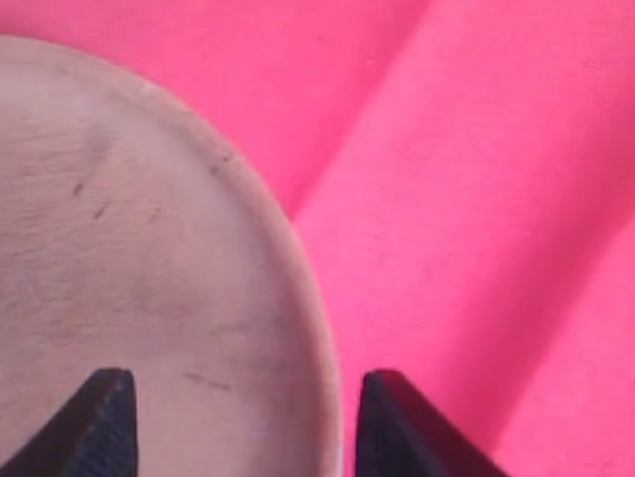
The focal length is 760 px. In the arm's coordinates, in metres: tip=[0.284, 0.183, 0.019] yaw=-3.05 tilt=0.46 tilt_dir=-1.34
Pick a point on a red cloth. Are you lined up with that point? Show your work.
Red cloth: pixel (475, 72)
Spot straight below the gripper: (258, 399)
Offset right in the picture ≈ 0.046 m
Offset up in the picture ≈ 0.069 m
Picture right, in the arm's axes = (cos(yaw), sin(yaw)) = (cos(-3.05), sin(-3.05)) = (-0.996, -0.091)
Picture up, in the arm's axes = (-sin(yaw), cos(yaw)) = (0.091, -0.996)
Move = offset right × picture right + offset up × picture up = 0.046 × (-0.996, -0.091) + 0.069 × (0.091, -0.996) = (-0.040, -0.073) m
Goal = tip + move = (0.284, 0.183) + (-0.040, -0.073) = (0.244, 0.110) m
Length of the move = √((-0.040)² + (-0.073)²) = 0.083 m
Lined up (within 0.02 m)? 0.083 ≥ 0.02, so no
